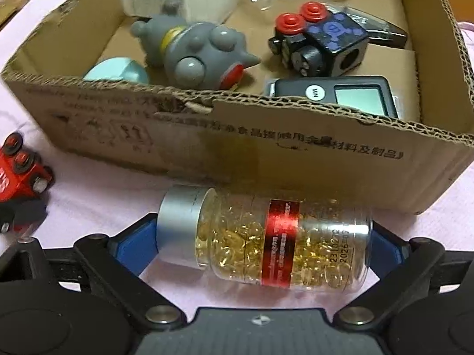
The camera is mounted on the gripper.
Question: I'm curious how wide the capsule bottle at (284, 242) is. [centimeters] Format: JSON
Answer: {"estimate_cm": 3.9}

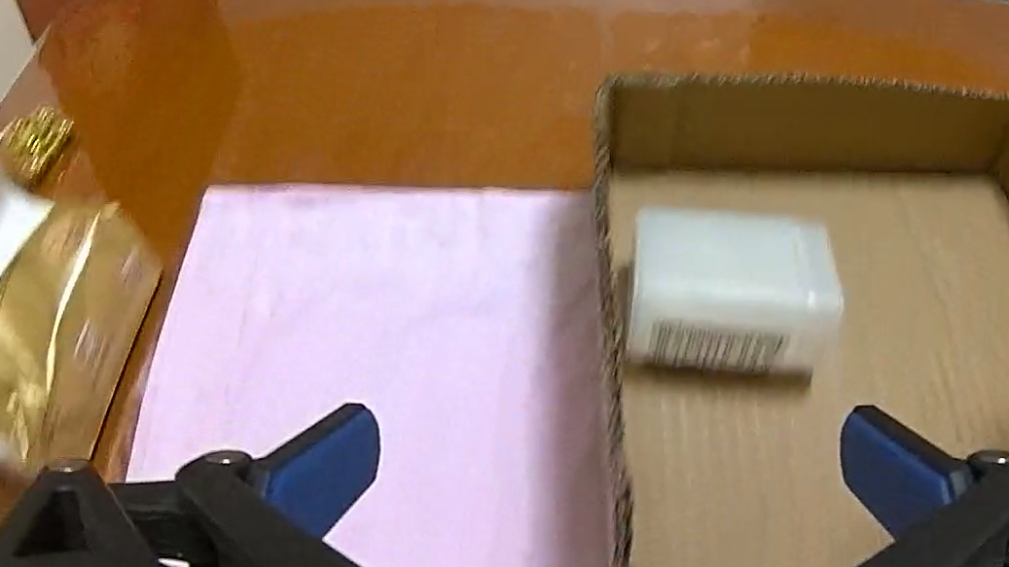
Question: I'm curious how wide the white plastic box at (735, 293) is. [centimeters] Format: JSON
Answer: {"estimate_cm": 8.3}

